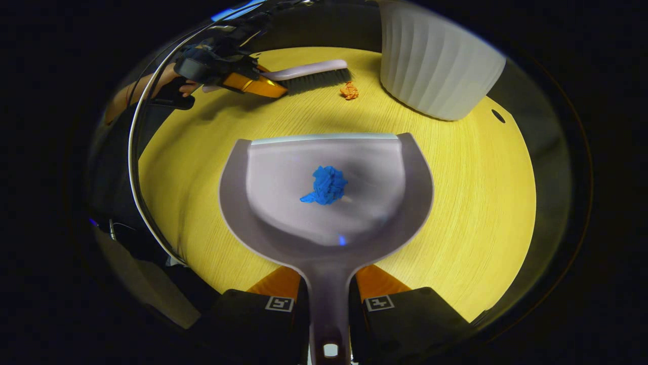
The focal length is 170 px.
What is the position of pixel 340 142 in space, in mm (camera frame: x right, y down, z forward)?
(18, -58, 180)

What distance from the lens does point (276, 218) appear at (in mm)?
167

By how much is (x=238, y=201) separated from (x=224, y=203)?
0.02 m

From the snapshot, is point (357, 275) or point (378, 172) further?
point (378, 172)

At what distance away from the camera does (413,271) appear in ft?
0.47

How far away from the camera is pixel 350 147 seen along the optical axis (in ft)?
0.60

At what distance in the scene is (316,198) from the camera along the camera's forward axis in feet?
0.56

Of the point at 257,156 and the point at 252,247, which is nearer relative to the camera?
the point at 252,247

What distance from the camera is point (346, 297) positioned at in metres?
0.08

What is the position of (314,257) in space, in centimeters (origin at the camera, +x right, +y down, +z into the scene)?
(-1.0, 7.3, 13.3)

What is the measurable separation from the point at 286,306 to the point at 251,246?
0.228 feet

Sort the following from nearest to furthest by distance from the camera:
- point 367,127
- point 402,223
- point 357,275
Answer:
point 357,275, point 402,223, point 367,127

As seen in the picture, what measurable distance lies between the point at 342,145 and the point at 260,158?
0.327 ft

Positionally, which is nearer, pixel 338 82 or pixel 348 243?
pixel 348 243

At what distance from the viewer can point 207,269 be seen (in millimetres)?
161

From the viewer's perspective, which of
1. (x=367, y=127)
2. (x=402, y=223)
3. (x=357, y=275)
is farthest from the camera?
(x=367, y=127)

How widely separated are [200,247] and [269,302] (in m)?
0.19

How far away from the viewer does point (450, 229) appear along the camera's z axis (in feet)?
0.50

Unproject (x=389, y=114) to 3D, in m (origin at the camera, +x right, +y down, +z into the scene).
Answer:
(0.096, -0.123, 0.208)

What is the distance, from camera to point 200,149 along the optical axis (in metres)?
0.23

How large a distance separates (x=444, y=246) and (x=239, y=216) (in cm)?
23.6

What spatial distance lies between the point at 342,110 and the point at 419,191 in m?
0.17

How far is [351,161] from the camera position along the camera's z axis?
0.18 meters
